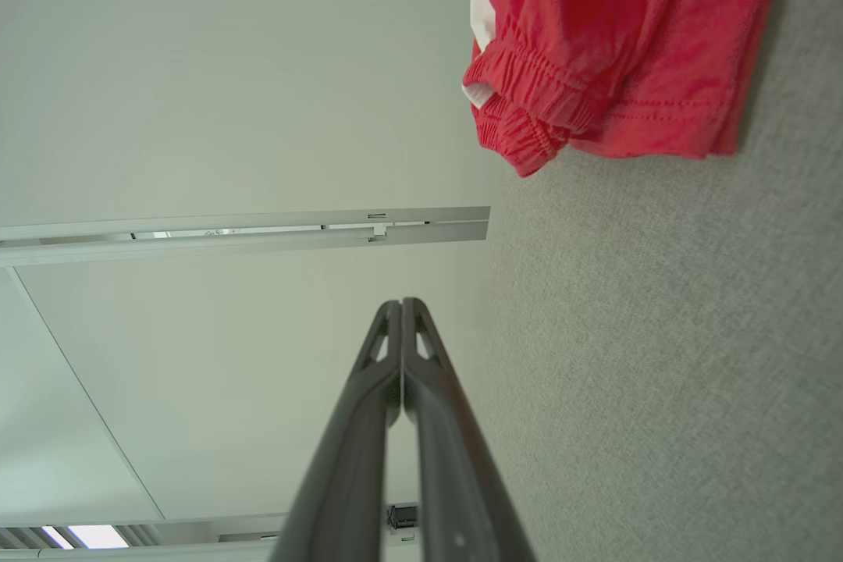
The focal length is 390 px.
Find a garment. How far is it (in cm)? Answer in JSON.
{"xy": [612, 76], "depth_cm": 13.6}
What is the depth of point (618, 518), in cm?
20.3
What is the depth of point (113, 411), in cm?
102.9
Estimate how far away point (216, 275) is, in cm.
82.1
